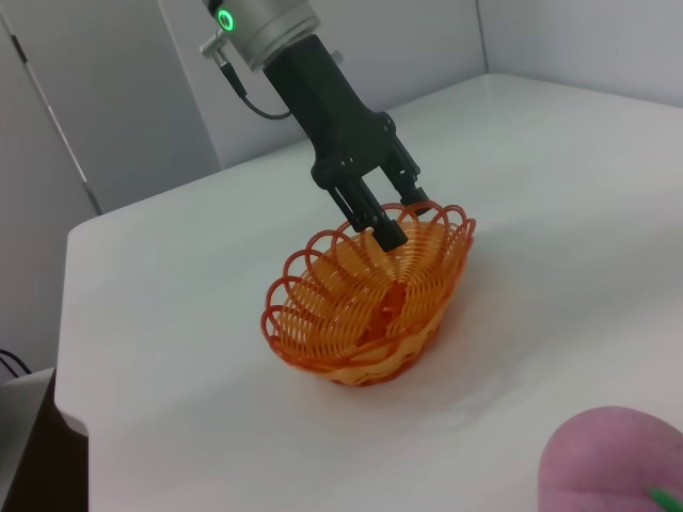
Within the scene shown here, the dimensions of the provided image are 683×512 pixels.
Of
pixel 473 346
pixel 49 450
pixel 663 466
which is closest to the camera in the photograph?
pixel 663 466

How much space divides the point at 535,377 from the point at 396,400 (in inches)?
2.92

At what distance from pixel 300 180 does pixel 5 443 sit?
466 millimetres

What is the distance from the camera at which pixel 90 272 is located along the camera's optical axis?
64.1 centimetres

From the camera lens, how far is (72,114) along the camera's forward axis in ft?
3.546

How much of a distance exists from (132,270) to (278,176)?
0.703 feet

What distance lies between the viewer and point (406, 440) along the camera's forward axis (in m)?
0.324

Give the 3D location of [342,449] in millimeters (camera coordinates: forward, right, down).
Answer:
(330, -3, 98)

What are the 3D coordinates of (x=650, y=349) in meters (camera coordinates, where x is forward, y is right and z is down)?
(0.336, 0.155, 0.047)

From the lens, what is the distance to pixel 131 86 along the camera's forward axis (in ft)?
3.550

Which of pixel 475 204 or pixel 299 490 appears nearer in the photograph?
pixel 299 490

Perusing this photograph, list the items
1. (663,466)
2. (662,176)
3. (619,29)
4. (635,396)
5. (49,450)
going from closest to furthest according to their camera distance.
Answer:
(663,466) < (635,396) < (662,176) < (619,29) < (49,450)

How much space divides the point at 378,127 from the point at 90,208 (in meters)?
0.888

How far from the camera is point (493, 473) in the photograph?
11.51 inches

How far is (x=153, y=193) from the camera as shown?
3.842 ft

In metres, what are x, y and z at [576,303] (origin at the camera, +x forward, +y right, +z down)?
(0.386, 0.136, 0.027)

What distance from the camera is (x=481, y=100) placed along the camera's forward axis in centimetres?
80.3

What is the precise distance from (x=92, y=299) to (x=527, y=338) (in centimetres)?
39.2

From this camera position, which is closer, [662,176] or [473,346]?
[473,346]

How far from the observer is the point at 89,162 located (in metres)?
1.123

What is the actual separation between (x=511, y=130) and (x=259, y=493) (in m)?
0.484

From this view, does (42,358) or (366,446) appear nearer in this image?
(366,446)

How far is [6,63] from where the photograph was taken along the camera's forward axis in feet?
3.364
